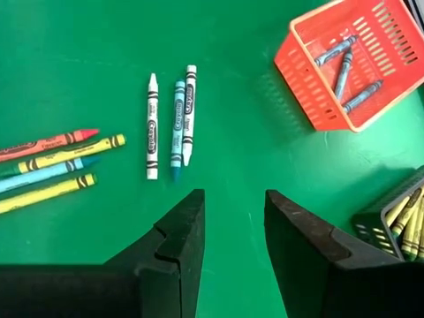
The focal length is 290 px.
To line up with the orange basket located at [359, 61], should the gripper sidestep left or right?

Right.

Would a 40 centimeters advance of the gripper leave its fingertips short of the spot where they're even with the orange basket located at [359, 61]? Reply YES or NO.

NO.

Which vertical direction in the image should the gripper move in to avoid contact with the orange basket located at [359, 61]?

Down.

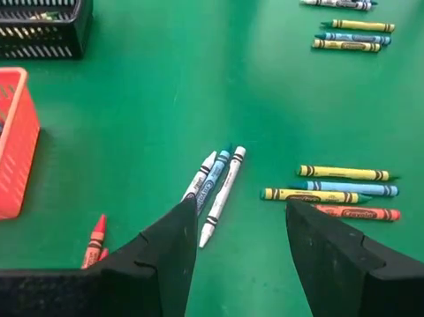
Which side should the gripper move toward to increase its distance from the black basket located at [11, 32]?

Right.

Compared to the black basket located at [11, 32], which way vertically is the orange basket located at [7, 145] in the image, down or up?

Down.

